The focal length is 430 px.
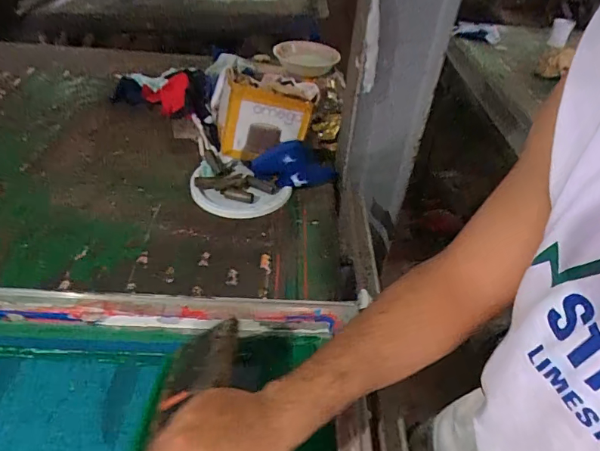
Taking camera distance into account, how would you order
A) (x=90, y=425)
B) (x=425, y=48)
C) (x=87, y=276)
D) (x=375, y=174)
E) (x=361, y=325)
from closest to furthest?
(x=361, y=325) → (x=90, y=425) → (x=87, y=276) → (x=425, y=48) → (x=375, y=174)

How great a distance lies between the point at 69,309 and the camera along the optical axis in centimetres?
58.7

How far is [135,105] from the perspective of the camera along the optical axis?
100.9cm

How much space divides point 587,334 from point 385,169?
66.8 centimetres

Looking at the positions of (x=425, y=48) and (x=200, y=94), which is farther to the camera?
(x=200, y=94)

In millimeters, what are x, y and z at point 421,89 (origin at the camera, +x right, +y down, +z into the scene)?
(223, -249, 784)

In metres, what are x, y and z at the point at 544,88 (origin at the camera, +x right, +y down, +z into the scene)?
(0.820, -0.460, 1.432)

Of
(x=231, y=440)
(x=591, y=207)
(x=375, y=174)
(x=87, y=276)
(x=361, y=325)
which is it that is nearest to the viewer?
(x=591, y=207)

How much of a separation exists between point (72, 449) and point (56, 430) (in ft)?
0.108

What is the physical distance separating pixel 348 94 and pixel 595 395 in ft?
1.968

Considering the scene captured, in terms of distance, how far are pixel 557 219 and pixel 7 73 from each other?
1.346 metres

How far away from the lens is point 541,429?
310 millimetres

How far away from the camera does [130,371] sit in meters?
0.550

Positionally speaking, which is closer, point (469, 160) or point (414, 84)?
point (414, 84)

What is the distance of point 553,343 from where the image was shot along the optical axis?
279 millimetres

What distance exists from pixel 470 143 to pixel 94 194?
1413 millimetres

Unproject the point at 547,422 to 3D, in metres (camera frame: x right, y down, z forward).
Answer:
(0.176, 0.140, 0.303)

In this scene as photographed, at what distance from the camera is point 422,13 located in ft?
2.329

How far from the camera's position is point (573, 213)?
254 mm

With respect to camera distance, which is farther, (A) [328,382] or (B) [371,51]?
(B) [371,51]

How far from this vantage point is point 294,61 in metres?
1.209

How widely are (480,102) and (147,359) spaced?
61.77 inches

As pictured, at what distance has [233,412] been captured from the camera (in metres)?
0.392
